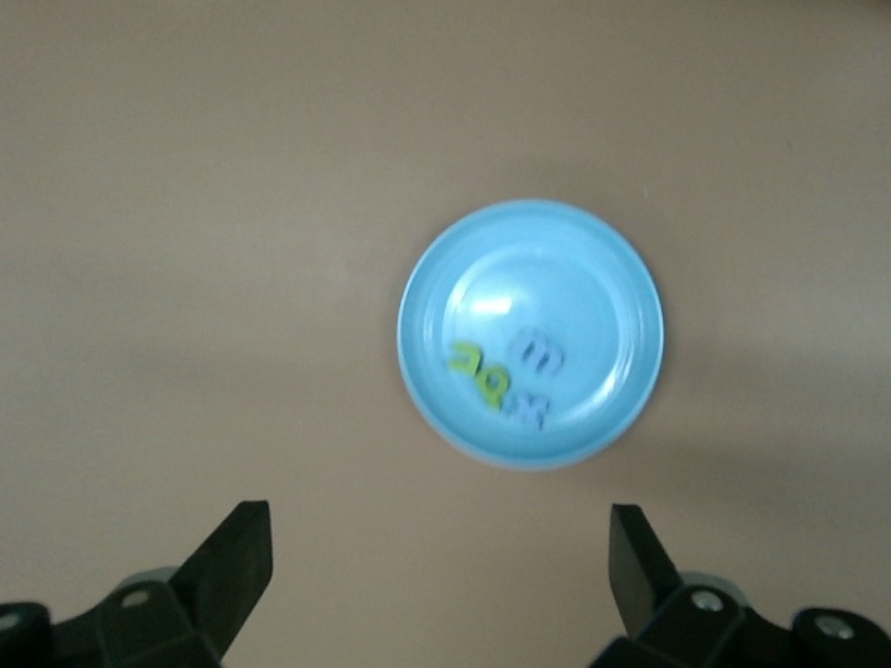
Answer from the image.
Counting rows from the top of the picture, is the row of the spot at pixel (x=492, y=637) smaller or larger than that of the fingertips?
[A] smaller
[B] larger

B

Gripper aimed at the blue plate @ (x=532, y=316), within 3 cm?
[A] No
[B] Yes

A

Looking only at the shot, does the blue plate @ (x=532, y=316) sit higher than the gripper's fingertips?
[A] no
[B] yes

B

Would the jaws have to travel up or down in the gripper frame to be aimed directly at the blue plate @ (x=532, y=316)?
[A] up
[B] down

A

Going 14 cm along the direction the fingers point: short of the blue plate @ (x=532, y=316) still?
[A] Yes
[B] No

A

